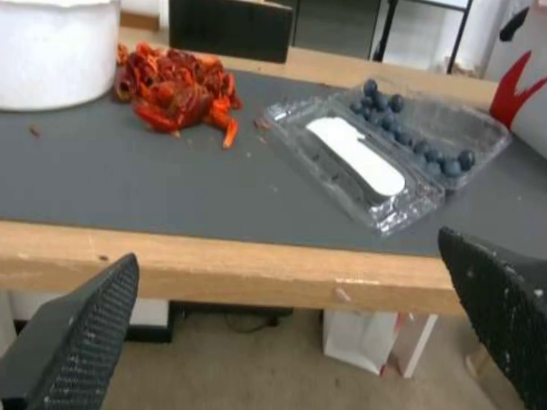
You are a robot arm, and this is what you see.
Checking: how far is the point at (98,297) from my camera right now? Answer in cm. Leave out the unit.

9.2

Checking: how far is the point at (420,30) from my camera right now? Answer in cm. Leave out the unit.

287.8

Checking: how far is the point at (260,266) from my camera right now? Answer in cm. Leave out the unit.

26.2

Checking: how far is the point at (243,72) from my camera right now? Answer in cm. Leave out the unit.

61.3

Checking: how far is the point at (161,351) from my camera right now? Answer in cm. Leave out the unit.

111.2

